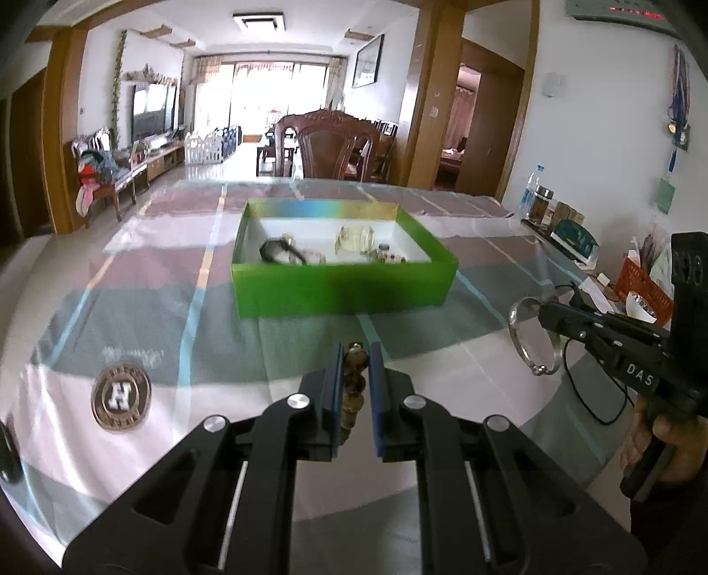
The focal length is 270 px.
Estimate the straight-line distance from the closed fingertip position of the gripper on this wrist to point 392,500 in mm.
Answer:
141

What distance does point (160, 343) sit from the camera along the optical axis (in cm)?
23.7

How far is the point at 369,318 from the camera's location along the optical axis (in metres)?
0.332

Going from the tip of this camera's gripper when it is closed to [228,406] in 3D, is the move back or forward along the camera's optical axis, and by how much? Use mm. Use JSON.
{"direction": "forward", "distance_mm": 73}

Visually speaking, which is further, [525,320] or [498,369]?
[525,320]

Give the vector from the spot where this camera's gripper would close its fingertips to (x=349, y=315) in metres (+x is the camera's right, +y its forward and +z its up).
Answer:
(-0.006, 0.199, -0.008)

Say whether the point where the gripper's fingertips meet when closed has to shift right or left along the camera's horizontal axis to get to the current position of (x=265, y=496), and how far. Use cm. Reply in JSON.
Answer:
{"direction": "left", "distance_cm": 1.8}

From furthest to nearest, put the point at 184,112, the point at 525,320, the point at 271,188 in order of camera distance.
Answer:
the point at 184,112, the point at 271,188, the point at 525,320

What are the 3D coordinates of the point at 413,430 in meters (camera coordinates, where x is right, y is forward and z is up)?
(0.017, 0.070, -0.044)

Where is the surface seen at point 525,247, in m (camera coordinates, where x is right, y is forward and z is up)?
(0.458, 0.625, 0.088)

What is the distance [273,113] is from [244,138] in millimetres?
822

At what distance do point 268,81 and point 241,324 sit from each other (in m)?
6.097

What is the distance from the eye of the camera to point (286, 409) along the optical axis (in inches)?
2.87

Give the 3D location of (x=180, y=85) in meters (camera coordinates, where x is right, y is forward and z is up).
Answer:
(-3.433, 3.467, 3.843)

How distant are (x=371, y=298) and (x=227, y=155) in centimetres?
506.6

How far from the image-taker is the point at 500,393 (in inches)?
10.07

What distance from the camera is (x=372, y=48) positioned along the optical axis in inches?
118.99

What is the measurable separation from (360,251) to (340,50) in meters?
5.846

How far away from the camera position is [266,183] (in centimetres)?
71.8

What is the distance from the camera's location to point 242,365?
9.59 inches

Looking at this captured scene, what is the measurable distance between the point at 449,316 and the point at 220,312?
0.297 meters

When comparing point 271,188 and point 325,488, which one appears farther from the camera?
point 271,188

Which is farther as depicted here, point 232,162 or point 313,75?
point 313,75

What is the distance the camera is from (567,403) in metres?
0.240

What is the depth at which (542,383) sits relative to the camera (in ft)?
0.879

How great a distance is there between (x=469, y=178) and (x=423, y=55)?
1809 millimetres

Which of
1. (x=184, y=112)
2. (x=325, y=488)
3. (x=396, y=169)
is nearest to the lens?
(x=325, y=488)
